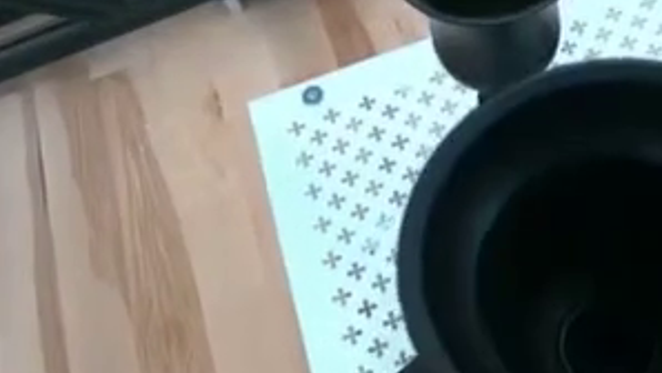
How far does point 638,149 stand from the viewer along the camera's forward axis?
0.240ft

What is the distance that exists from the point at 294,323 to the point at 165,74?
0.23 m

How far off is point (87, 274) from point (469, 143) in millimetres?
479

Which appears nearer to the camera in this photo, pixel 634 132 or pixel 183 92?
pixel 634 132

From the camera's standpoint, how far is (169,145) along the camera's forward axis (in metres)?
0.54

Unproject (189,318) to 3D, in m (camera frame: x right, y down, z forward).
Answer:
(-0.085, 0.083, 0.475)

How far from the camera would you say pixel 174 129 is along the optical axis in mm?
547

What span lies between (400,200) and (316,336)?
6.2cm

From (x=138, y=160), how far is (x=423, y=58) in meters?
0.29

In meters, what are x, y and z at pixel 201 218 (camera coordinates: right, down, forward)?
(-0.082, 0.022, 0.506)

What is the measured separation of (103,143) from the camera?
0.56m

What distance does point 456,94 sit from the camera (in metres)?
0.30

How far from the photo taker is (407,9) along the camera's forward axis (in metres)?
0.53

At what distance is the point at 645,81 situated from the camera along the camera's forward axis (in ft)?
0.22

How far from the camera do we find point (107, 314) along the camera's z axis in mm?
496

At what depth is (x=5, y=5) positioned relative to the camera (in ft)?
1.85

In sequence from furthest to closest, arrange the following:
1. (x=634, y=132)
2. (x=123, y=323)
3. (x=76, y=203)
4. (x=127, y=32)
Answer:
(x=127, y=32) > (x=76, y=203) > (x=123, y=323) > (x=634, y=132)

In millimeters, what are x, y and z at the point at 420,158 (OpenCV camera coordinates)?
(37, -11, 295)

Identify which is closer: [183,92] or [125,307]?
[125,307]

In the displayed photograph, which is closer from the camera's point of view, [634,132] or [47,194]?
[634,132]

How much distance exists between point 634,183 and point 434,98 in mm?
230

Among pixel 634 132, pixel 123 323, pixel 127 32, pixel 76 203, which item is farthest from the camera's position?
pixel 127 32

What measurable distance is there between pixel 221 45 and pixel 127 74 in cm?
7.3
